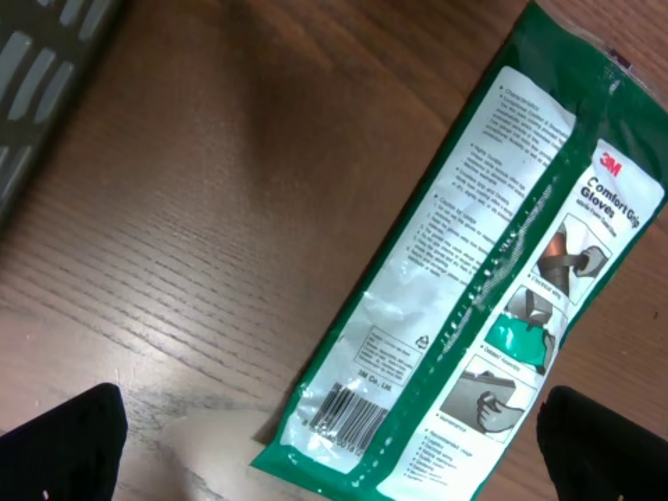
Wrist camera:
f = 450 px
### From the camera's point of view, which is nearer: the point at x=27, y=63 or the point at x=253, y=81?
A: the point at x=253, y=81
B: the point at x=27, y=63
B

### How far off is the point at x=526, y=21 from whoever took this picture?
A: 44.6cm
B: 80.4cm
C: 24.7cm
D: 144.8cm
C

### Estimate the camera's range to the point at x=324, y=99.
A: 36.7cm
B: 57.0cm
C: 23.7cm
C

### Depth order question: does the point at x=660, y=113 come after the point at x=7, y=482 going away from the camera?
A: No
B: Yes
B

### Give me the depth of the point at x=17, y=448.
A: 10.7cm
B: 6.8cm
B

